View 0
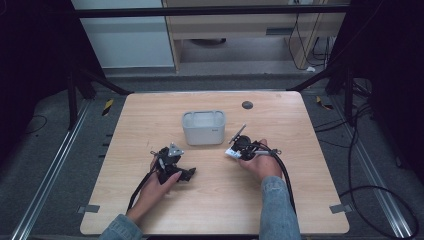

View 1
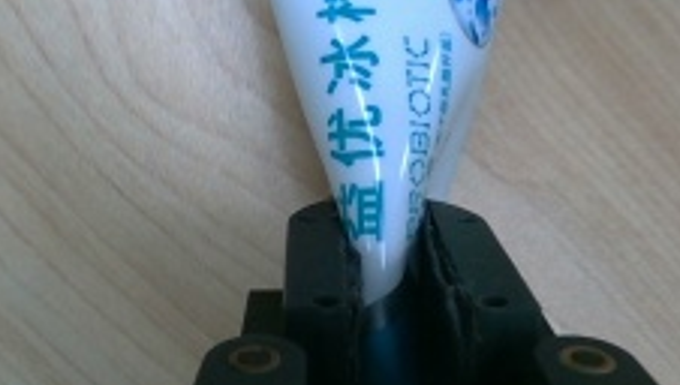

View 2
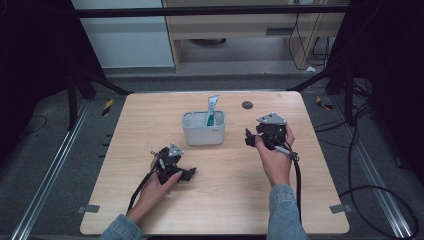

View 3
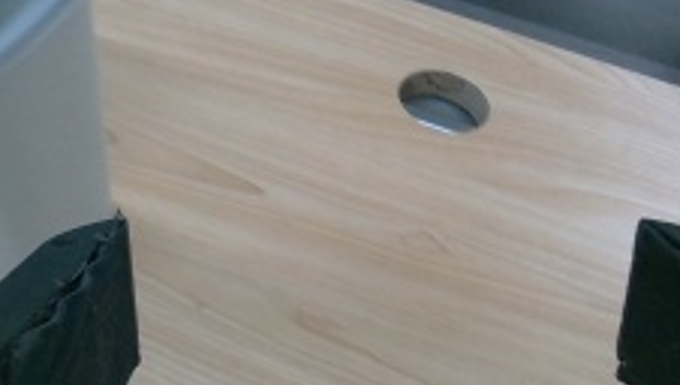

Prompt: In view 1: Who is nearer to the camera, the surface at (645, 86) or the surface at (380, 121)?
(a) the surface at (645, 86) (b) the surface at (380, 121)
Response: b

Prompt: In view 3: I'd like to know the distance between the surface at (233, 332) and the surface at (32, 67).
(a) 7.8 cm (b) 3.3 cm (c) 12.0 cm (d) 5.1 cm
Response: c

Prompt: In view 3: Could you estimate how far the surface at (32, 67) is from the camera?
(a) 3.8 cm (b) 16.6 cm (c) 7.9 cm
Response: b

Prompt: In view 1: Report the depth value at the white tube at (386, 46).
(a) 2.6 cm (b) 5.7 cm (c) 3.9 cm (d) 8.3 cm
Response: d

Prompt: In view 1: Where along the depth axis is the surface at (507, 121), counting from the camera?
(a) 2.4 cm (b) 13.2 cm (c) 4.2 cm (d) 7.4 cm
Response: b

